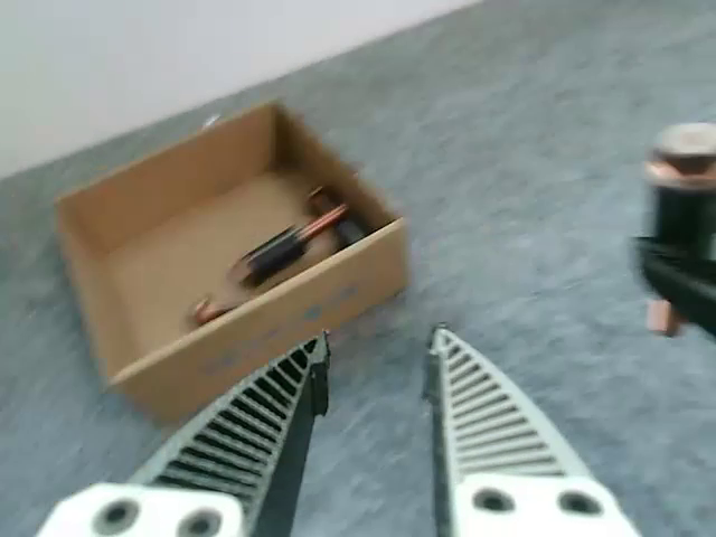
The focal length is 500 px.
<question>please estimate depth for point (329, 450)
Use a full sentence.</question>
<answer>In this image, the depth of point (329, 450) is roughly 23.0 centimetres.</answer>
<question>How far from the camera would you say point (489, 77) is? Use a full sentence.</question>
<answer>The camera sees point (489, 77) at a depth of 39.7 centimetres.</answer>
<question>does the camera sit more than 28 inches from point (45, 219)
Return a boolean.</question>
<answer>false</answer>
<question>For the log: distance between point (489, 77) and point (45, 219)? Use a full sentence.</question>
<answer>Measured point to point, point (489, 77) and point (45, 219) are 35.1 centimetres apart.</answer>
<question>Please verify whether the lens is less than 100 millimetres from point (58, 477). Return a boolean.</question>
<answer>false</answer>
